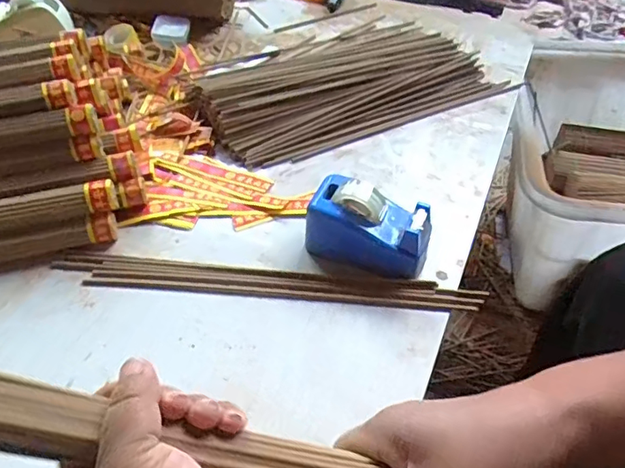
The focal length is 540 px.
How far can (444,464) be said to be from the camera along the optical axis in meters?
0.241

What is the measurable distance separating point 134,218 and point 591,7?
1.636 meters

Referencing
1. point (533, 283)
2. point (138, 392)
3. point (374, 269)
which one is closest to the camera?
point (138, 392)

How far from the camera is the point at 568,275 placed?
2.706 feet

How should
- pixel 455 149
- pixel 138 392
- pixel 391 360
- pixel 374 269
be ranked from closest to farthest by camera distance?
pixel 138 392 < pixel 391 360 < pixel 374 269 < pixel 455 149

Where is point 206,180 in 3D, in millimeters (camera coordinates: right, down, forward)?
(-103, -52, 528)

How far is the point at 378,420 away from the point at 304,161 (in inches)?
12.99

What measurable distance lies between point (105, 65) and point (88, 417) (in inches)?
19.02

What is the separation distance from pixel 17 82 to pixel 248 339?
312 mm

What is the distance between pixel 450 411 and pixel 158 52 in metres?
0.606

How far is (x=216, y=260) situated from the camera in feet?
1.537

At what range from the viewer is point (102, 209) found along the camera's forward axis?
461 mm

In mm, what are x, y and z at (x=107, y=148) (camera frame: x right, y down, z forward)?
(-189, -79, 501)

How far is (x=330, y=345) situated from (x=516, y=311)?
63.1 cm

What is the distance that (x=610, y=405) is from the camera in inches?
9.79

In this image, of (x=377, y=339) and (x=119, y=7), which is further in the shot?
(x=119, y=7)

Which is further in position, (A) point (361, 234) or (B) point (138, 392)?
(A) point (361, 234)

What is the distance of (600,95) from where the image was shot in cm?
95.0

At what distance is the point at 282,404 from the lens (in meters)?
0.374

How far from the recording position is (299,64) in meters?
0.655

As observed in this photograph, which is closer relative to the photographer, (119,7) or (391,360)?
(391,360)

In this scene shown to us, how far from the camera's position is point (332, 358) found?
39.8 cm

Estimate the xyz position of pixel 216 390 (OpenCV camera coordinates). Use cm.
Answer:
(-6.7, 11.0, 37.9)
